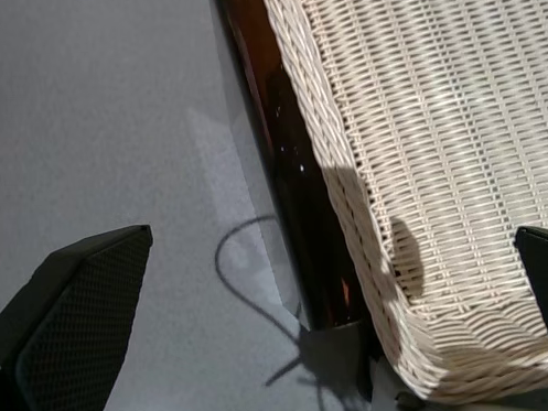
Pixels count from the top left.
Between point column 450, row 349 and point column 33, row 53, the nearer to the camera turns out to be point column 450, row 349.
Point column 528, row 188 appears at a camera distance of 28.3 cm.
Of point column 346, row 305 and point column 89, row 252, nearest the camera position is point column 89, row 252.
